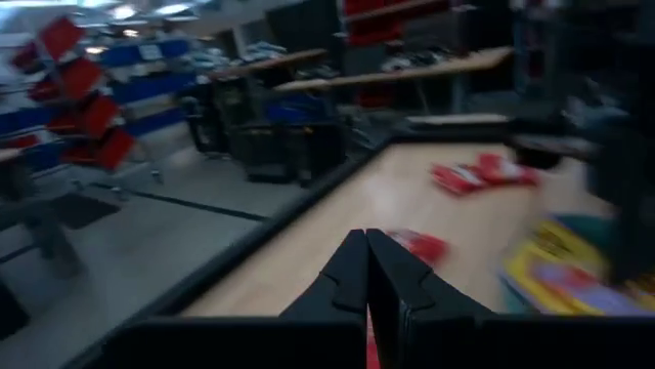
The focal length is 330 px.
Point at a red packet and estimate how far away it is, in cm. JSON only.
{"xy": [455, 178], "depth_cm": 42.7}
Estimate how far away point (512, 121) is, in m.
0.241
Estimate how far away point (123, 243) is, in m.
2.438
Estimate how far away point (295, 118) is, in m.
3.016
